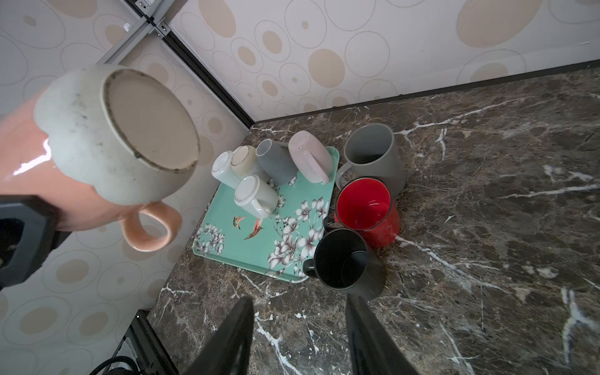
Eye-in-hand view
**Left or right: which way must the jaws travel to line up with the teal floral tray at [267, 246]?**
To bring the tool in line with the teal floral tray at [267, 246], nudge it left.

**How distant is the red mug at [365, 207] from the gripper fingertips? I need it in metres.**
Measured at the fingertips, my distance to the red mug at [365, 207] is 0.322 m.

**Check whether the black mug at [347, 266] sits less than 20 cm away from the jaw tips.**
no

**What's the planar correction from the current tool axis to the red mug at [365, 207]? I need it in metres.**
The alignment correction needed for the red mug at [365, 207] in the gripper frame is 0.127 m right and 0.124 m down.

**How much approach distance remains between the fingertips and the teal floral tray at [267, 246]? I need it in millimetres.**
Ignoring sideways offset, the teal floral tray at [267, 246] is ahead of the fingertips along the tool axis by 320 mm.

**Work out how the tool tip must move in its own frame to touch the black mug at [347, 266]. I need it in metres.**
The hand-frame displacement from the fingertips to the black mug at [347, 266] is 0.086 m right, 0.197 m down and 0.206 m forward.

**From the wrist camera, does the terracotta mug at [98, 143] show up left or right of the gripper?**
To bring the tool in line with the terracotta mug at [98, 143], nudge it left.

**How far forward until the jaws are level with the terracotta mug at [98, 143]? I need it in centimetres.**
Projected onto the approach axis, the distance from the fingertips to the terracotta mug at [98, 143] comes to 4.9 cm.

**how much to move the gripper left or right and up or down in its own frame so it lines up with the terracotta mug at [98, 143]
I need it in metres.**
The alignment correction needed for the terracotta mug at [98, 143] in the tool frame is 0.106 m left and 0.056 m up.

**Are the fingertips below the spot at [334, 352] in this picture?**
No.

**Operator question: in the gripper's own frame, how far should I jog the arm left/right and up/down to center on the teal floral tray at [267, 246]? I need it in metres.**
To line the gripper up with the teal floral tray at [267, 246] in its own frame, it should move 0.072 m left and 0.256 m down.

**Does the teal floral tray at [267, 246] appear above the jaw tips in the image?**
Yes.

